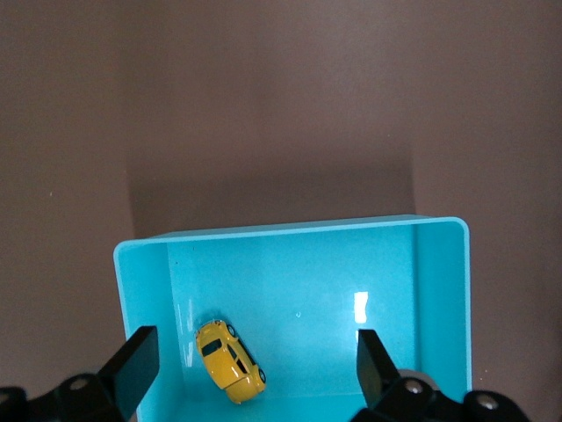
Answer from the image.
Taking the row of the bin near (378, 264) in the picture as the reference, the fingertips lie below it.
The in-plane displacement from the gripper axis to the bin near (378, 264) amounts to 0.126 meters to the right and 0.029 meters down.
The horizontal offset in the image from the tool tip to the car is 0.045 meters to the left.
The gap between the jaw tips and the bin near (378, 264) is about 0.269 meters.
